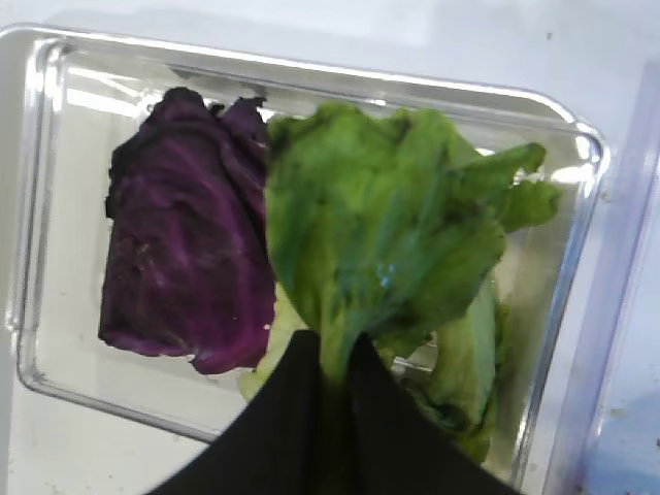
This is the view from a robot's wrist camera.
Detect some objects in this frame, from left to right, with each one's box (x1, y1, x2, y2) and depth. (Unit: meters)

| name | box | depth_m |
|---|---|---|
| clear plastic container | [0, 27, 608, 480] | 0.233 |
| purple cabbage leaf | [99, 88, 274, 374] | 0.188 |
| clear plastic container | [542, 62, 660, 495] | 0.210 |

